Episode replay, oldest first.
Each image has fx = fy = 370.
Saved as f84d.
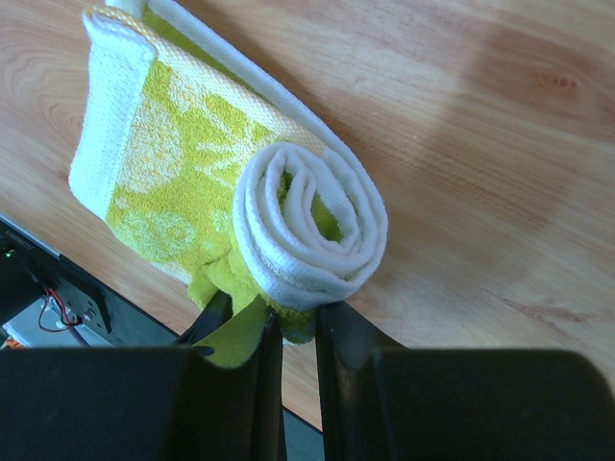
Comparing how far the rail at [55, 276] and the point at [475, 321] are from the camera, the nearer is the point at [475, 321].
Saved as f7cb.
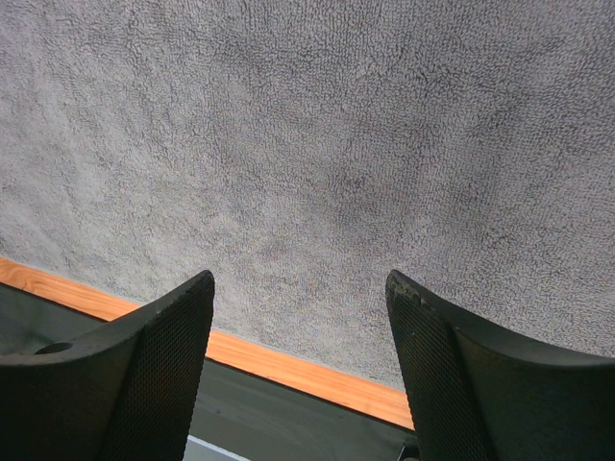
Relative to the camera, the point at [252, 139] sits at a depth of 7 inches.
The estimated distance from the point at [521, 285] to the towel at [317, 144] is 5 inches.
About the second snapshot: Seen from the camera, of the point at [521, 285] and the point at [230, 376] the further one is the point at [230, 376].
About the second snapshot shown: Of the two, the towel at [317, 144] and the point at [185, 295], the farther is the towel at [317, 144].
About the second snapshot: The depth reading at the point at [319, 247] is 8 inches.
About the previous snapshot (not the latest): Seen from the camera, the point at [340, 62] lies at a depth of 4 inches.
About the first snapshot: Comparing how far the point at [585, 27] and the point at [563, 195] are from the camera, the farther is the point at [563, 195].
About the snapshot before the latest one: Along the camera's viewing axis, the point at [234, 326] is 4 inches out.
